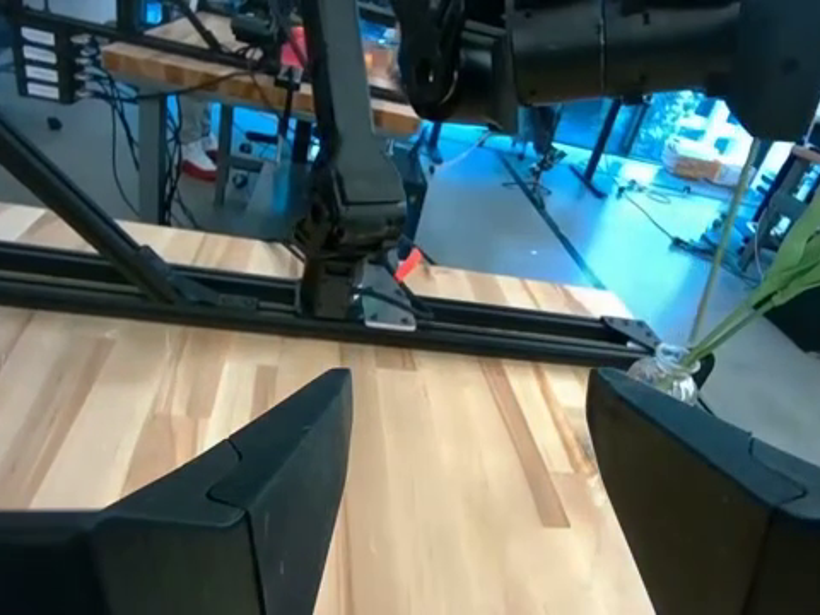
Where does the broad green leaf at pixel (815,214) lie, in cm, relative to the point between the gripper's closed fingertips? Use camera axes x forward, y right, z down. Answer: (26.3, 25.2, -7.8)
